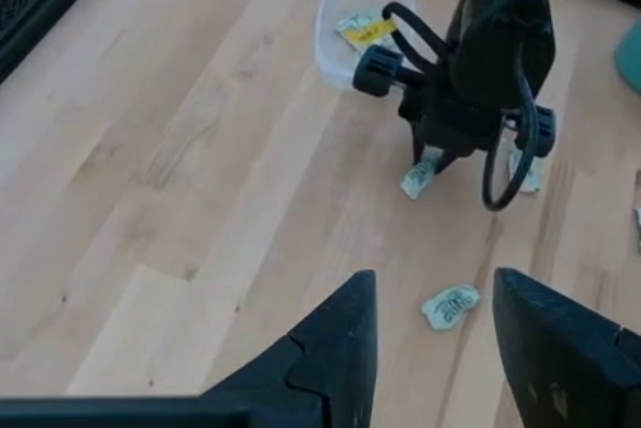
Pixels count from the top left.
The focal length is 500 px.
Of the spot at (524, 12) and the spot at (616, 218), the spot at (524, 12) is higher.
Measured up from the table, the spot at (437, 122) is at 11.2 cm.
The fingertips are 32.2 cm off the table.
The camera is 42.7 cm above the table.
